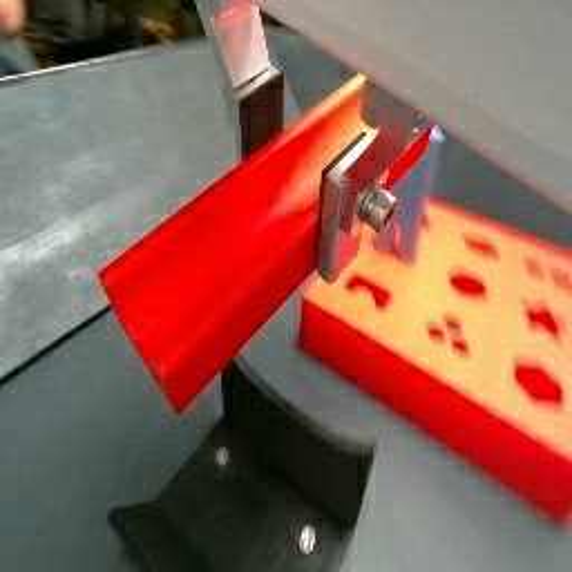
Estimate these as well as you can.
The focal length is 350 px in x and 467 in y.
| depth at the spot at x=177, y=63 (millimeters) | 500 |
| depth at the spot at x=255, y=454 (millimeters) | 267 |
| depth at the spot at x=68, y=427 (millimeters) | 282 |
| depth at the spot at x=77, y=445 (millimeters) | 273 |
